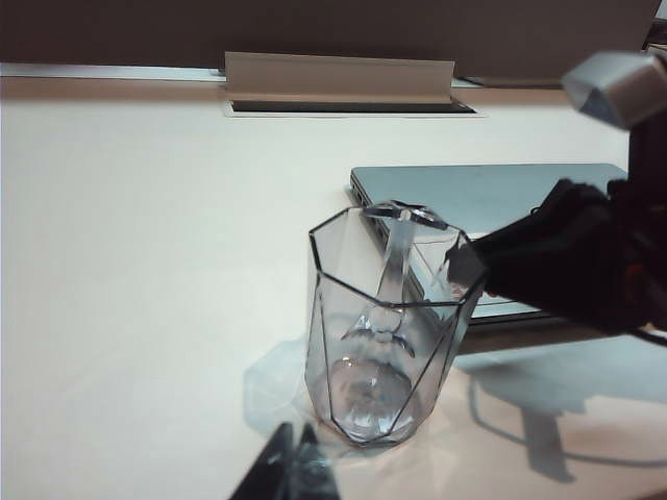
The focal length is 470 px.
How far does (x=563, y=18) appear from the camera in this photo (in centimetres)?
82.5

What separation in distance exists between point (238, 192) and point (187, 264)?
4.79 inches

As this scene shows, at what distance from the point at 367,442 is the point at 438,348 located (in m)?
0.076

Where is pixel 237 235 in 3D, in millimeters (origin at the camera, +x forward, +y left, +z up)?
(395, 88, 13)

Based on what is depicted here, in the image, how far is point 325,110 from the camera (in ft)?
2.252

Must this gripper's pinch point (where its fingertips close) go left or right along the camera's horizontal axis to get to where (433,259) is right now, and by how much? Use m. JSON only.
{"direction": "right", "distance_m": 0.057}

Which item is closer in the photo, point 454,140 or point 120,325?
point 120,325

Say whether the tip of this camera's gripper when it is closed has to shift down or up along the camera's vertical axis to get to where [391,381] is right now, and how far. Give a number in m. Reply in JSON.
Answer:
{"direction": "down", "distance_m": 0.022}

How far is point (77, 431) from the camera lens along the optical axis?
9.33 inches

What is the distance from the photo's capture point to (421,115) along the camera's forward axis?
0.709 m

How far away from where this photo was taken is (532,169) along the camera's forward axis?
523 millimetres

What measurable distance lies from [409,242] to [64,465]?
0.650ft

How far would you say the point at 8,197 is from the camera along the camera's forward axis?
0.409m

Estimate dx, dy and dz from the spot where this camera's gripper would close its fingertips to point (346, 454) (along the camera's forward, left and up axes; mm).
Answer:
(146, -11, -65)

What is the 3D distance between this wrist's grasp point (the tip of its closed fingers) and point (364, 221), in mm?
158

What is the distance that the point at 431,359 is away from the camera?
0.676 ft

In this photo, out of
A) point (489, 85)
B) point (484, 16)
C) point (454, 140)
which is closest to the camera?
point (454, 140)

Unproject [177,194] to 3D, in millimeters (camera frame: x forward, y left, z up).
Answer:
(442, 153, 53)

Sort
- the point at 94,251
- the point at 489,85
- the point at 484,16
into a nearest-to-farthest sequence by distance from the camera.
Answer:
the point at 94,251, the point at 484,16, the point at 489,85

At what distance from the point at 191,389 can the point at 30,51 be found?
62.3 centimetres

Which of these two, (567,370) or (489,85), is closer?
(567,370)

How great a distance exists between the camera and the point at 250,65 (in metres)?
0.695

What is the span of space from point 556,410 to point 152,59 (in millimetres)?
687

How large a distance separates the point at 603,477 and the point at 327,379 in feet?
0.498

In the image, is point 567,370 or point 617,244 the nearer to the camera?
point 617,244

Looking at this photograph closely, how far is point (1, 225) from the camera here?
374mm

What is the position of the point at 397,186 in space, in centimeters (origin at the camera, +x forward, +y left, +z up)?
(45.1, -5.3, 6.1)
